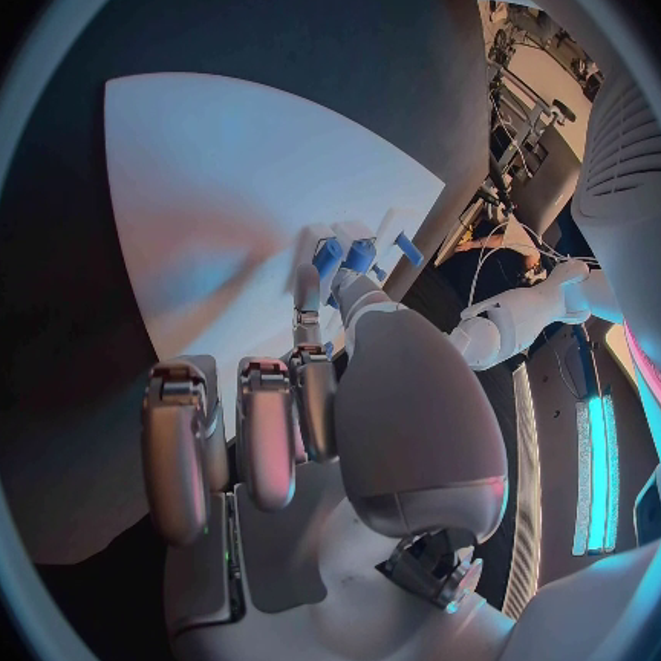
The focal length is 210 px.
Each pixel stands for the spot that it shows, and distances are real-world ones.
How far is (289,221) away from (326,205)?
3.0 cm

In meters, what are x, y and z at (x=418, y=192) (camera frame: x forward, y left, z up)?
(0.222, -0.108, 0.139)

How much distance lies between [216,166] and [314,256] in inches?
3.33

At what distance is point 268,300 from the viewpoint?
16.1cm

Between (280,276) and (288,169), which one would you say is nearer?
(288,169)

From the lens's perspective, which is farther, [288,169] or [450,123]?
[450,123]

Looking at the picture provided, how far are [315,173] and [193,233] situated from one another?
0.073 m

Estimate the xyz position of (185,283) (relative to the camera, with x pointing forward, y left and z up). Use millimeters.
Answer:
(94, 77, 20)

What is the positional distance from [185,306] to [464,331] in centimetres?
41.7

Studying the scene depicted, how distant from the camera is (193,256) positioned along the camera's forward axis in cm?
8.8

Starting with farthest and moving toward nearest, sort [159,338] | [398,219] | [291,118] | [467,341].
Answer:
[467,341] → [398,219] → [159,338] → [291,118]

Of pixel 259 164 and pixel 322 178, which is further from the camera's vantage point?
pixel 322 178

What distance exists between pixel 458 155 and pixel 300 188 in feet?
0.945

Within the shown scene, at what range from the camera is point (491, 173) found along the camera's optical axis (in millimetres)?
534

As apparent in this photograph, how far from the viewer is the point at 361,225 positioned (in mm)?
174

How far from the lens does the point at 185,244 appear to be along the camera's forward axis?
0.264 feet

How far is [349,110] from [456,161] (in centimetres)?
27.2

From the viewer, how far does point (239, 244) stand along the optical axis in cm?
10.6

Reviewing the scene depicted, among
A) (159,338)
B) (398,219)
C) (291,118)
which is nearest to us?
(291,118)

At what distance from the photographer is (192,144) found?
0.056 m

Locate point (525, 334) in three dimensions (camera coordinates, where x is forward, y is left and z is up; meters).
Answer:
(0.311, -0.402, -0.003)

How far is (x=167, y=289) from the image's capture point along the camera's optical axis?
8.6 centimetres

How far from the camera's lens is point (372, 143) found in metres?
0.120
